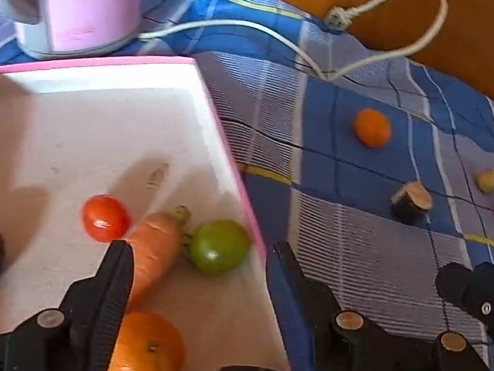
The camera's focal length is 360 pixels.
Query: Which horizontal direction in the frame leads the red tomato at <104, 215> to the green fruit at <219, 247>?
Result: right
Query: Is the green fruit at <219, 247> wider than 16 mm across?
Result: yep
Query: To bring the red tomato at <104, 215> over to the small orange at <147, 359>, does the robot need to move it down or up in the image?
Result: down
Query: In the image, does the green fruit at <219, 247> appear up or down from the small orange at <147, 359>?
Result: up
